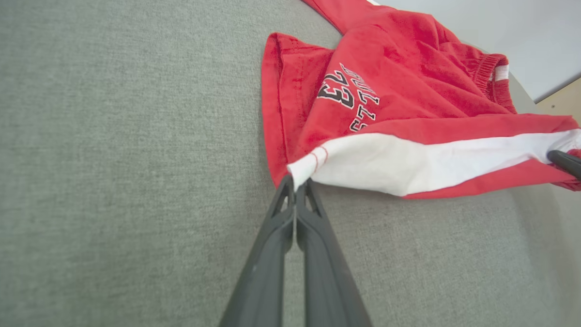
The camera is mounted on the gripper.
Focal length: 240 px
Q: In three-dimensional space, how far apart are point <264, 47> and point <533, 307>? [cm]
A: Approximately 29.7 centimeters.
Q: what depth is point <518, 247> at
[cm]
A: Point <518, 247> sits about 20.1 centimeters away.
Q: How far from the camera would you say point <380, 250> is? [cm]
A: Looks like 14.0 centimeters.
Q: Find the distance between point <239, 252> and point <494, 212>. [cm]
A: Just about 22.3 centimeters.
Q: Is point <494, 212> nearer the camera than point <534, 15>, or is it the reverse?
A: I'd say point <494, 212>.
Q: How far back from the lens is point <239, 252>? [cm]
A: Its depth is about 10.9 centimeters.
Q: From the camera, how far is point <533, 307>? [cm]
A: 18.2 centimeters, roughly.
